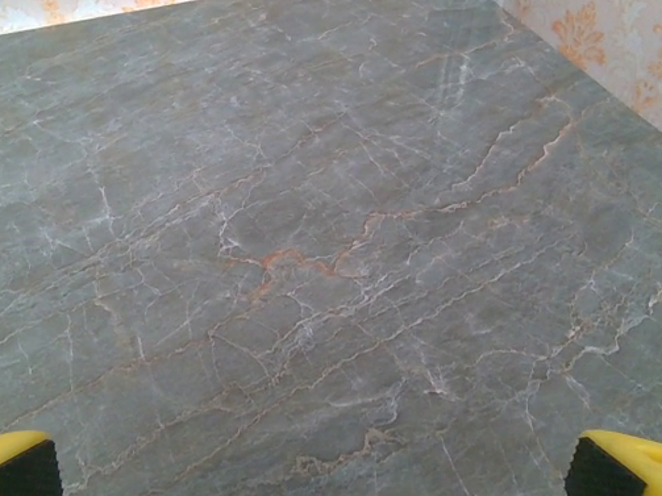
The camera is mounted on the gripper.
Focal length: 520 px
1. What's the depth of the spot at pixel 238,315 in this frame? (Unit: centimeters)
19.3
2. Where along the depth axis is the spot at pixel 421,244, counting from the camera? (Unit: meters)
0.217
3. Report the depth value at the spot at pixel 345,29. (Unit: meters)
0.344
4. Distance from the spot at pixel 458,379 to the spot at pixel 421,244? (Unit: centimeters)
6.2
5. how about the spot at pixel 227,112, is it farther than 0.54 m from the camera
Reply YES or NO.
NO
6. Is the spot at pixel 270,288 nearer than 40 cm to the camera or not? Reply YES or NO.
YES
